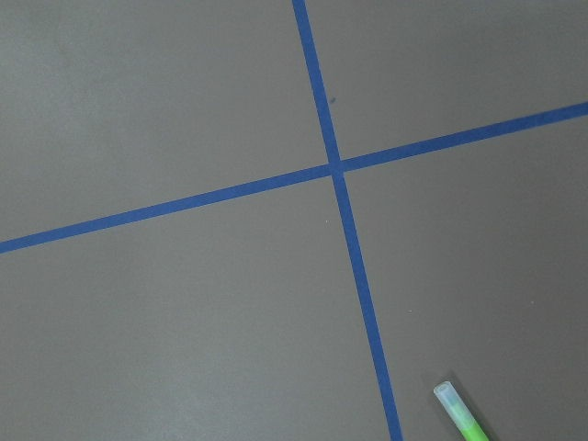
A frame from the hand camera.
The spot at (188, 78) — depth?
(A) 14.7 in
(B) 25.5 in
(A) 14.7 in
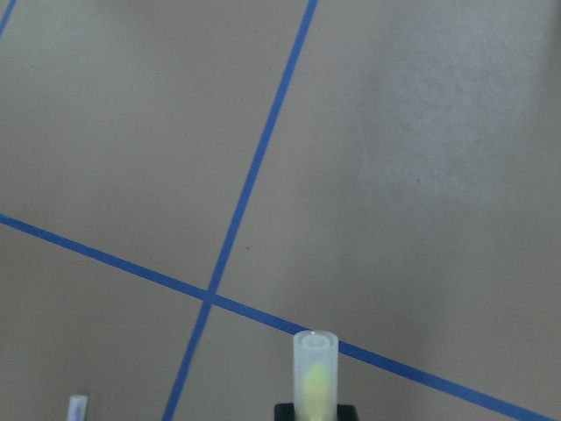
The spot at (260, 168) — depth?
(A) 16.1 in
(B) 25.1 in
(A) 16.1 in
